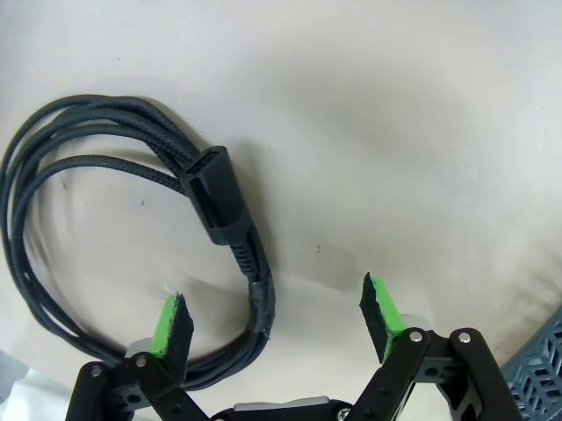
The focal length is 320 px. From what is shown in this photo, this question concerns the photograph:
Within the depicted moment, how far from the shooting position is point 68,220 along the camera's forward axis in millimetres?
136

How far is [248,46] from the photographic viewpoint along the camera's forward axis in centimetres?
10.7

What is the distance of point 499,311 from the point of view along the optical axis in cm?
17.8

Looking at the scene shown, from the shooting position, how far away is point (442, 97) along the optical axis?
11.7cm

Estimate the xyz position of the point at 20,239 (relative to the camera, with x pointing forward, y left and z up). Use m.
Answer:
(0.125, 0.136, -0.012)

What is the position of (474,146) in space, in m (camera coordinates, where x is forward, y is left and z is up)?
(0.126, -0.088, 0.032)

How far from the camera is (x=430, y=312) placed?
17.1cm

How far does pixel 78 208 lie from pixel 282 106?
10.8 centimetres

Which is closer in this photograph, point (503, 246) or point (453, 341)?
point (453, 341)

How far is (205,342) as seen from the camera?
17.5cm

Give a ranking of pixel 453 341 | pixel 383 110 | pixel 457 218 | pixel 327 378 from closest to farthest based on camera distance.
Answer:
pixel 453 341 < pixel 383 110 < pixel 457 218 < pixel 327 378

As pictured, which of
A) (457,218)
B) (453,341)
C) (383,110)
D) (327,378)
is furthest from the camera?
(327,378)

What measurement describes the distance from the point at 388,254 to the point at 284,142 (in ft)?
0.247

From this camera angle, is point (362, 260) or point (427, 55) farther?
point (362, 260)

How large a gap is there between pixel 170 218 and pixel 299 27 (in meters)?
0.097

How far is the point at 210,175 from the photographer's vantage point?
96mm

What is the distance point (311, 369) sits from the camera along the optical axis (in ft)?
0.620

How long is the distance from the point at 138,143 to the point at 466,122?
14.2 centimetres

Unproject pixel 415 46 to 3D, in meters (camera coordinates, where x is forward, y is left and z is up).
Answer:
(0.107, -0.053, 0.068)

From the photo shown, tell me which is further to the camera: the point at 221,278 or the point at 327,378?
the point at 327,378

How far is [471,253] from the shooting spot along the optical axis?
0.153m

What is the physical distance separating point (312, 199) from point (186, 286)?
77 millimetres

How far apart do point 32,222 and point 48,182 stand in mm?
30
